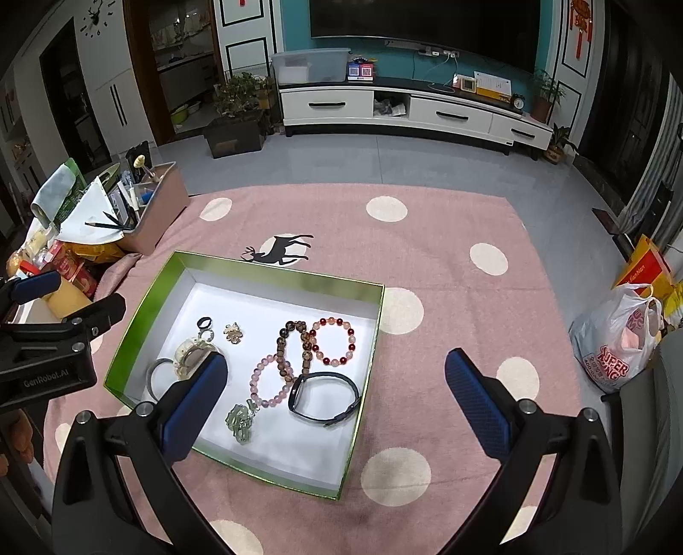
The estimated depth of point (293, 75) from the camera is 127.5 centimeters.
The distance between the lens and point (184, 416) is 6.8 centimeters.
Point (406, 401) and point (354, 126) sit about 176.5 centimeters from each other.
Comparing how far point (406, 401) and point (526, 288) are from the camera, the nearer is point (406, 401).
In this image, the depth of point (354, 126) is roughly 158.3 centimeters.
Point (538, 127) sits 128.4 centimeters from the camera.
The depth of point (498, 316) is 31.1 centimeters.
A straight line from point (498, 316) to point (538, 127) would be 197.7 centimeters long.
